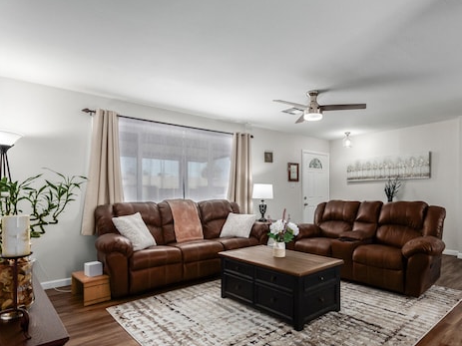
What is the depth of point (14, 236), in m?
1.10
